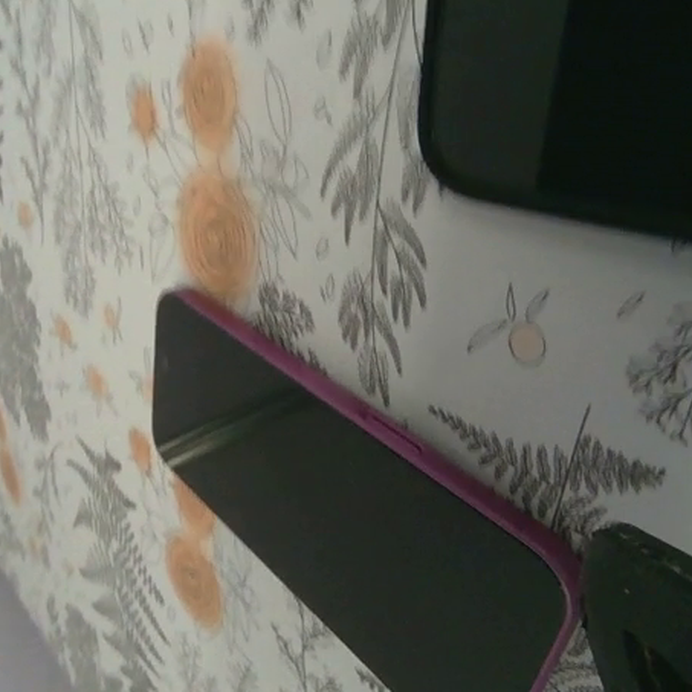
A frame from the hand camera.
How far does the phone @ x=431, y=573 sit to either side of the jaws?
For the fingers to line up with the phone @ x=431, y=573, the hand should shift 3.8 cm to the right.
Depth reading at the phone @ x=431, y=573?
The picture puts the phone @ x=431, y=573 at a depth of 15.4 cm.
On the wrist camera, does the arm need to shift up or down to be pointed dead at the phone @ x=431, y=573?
Judging by the wrist camera, the tool tip reaches alignment with the phone @ x=431, y=573 by moving down.
